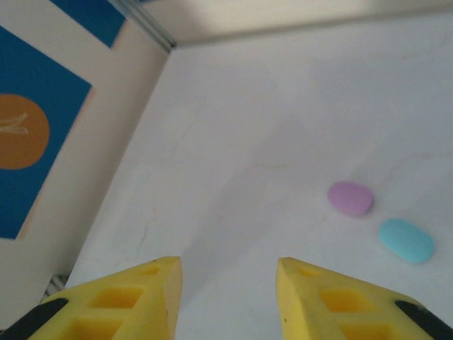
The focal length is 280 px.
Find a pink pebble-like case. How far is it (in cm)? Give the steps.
Location: (350, 197)
Opposite edges: (346, 213), (355, 183)
Apparent span = √((355 - 346)² + (213 - 183)²) = 31 px
Actual span ≈ 4.4 cm
Depth = focal length · actual span / apparent span = 280 · 4.4 / 31 = 39.7 cm
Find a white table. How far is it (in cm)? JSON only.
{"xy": [233, 142], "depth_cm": 55.8}
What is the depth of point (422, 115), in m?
0.391
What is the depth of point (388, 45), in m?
0.457
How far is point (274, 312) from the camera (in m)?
0.403
